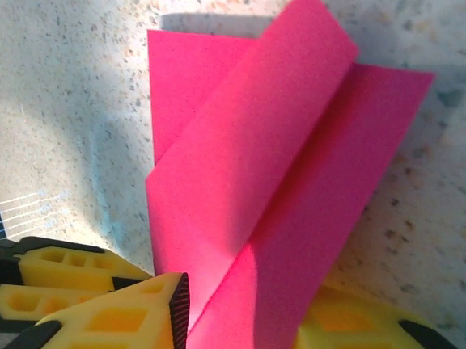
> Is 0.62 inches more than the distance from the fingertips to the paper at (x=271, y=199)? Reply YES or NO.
NO
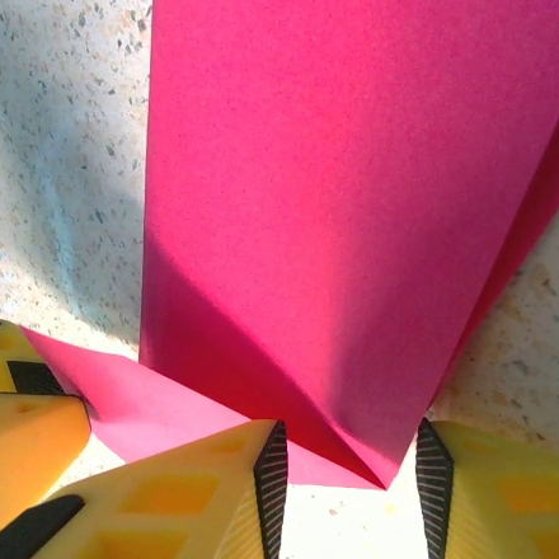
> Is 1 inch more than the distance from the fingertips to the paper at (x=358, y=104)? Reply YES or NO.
NO
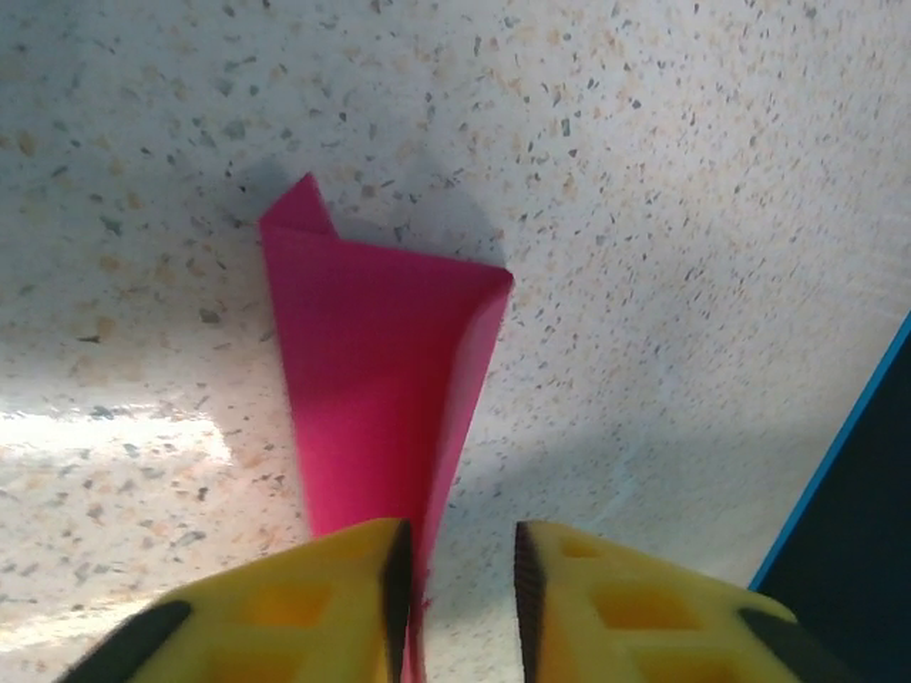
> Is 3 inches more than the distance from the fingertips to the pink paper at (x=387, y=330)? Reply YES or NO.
YES
